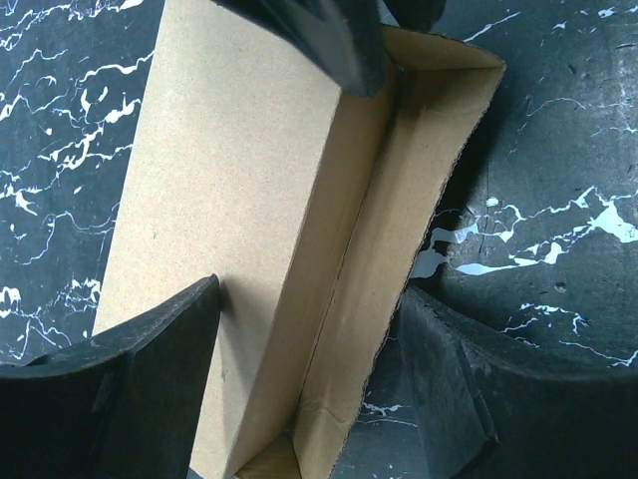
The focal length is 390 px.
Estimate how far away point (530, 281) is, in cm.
14.4
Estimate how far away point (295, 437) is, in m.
0.174
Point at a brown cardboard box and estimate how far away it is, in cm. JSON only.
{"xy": [273, 182], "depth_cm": 13.5}
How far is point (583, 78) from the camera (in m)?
0.136
